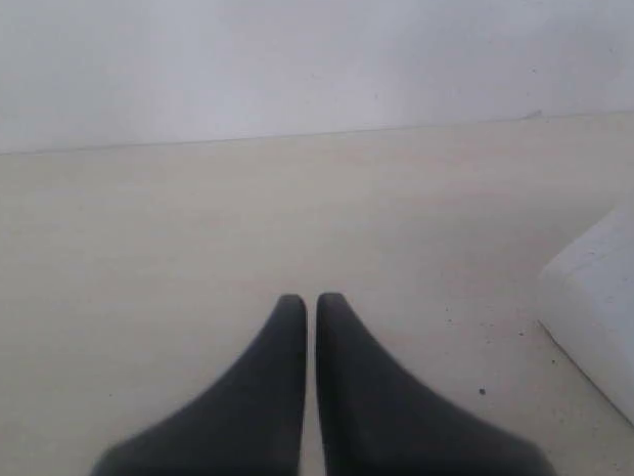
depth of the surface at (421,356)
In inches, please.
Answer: 13.0 inches
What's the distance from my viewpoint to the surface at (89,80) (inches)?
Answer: 22.3 inches
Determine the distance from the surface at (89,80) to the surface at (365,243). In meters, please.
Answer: 0.375 meters
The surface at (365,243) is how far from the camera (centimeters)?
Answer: 43.8 centimeters
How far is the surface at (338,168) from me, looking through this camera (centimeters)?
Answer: 55.8 centimeters
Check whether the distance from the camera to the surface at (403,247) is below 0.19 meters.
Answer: No
